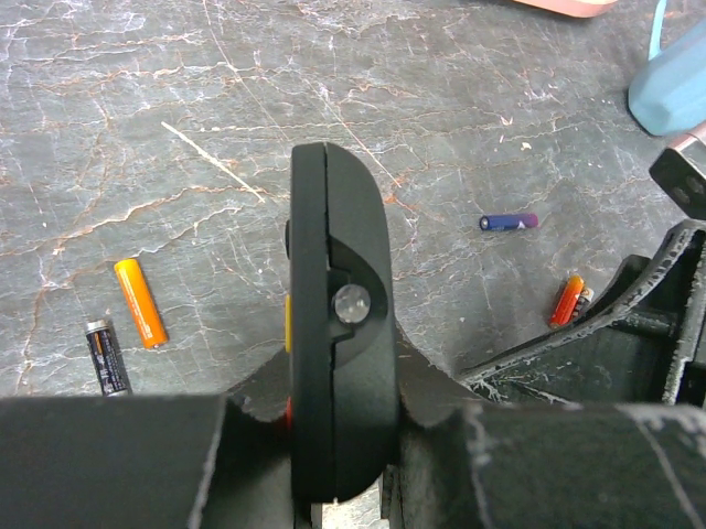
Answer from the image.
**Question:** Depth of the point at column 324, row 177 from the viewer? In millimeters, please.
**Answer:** 86

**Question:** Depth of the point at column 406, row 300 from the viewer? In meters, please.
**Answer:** 0.257

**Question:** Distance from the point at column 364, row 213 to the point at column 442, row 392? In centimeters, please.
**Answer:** 3.8

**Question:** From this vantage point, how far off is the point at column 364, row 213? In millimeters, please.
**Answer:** 86

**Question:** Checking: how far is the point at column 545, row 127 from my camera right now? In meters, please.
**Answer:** 0.346

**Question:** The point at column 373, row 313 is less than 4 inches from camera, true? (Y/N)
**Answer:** Y.

